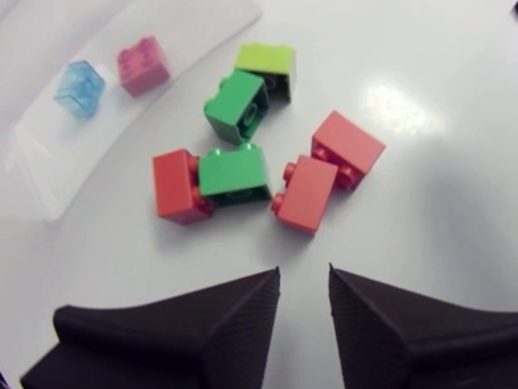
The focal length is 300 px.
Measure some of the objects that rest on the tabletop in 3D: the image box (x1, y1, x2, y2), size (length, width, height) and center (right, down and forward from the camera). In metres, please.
- red toy brick: [153, 150, 213, 225]; [0.033, 0.023, 0.031]; [-0.039, -0.002, 0.158] m
- lime green toy brick: [198, 144, 271, 206]; [0.032, 0.023, 0.031]; [-0.011, -0.007, 0.155] m
- lime green toy brick: [235, 44, 296, 101]; [0.032, 0.021, 0.031]; [0.005, -0.071, 0.169] m
- red toy brick: [118, 36, 169, 97]; [0.033, 0.032, 0.025]; [-0.083, -0.088, 0.189] m

